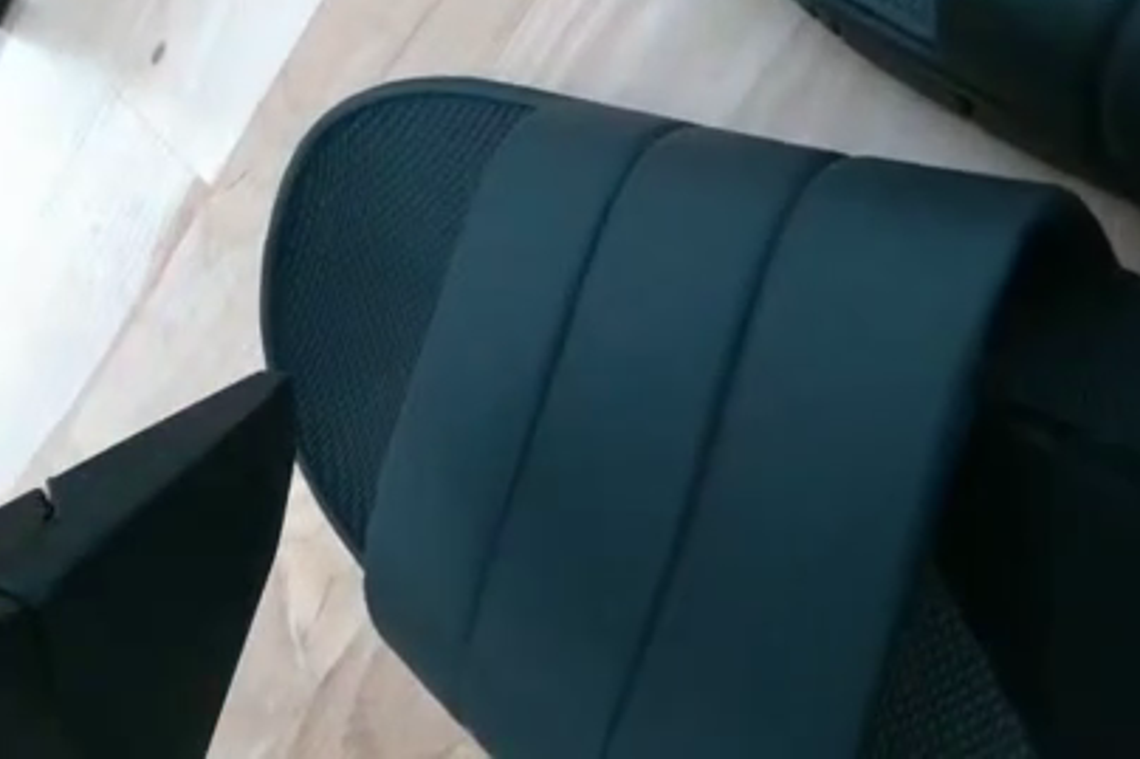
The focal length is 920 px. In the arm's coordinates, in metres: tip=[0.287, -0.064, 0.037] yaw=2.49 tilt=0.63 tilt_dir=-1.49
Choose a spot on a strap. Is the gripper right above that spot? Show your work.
Strap: at (636, 593)
Going straight down, the gripper lands at: (605, 418)
Error right in the image ≈ 0.005 m
Error up in the image ≈ -0.019 m
Image right, in the arm's axes = (cos(yaw), sin(yaw)) = (cos(2.49), sin(2.49)) = (-0.795, 0.606)
Image up, in the arm's axes = (-sin(yaw), cos(yaw)) = (-0.606, -0.795)
Move = error right × image right + error up × image up = 0.005 × (-0.795, 0.606) + (-0.019) × (-0.606, -0.795) = (0.008, 0.018) m
Target = tip + move = (0.287, -0.064) + (0.008, 0.018) = (0.295, -0.046) m
Distance to move = √(0.008² + 0.018²) = 0.01970 m
Lined up (within 0.02 m)? 0.01970 < 0.02, so yes
